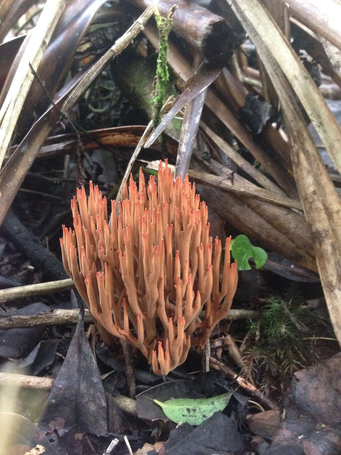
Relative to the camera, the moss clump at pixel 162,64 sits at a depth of 38.5 centimeters.
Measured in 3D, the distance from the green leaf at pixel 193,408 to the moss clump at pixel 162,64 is 22.4 centimeters.
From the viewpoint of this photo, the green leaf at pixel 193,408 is 31.0 centimeters away.
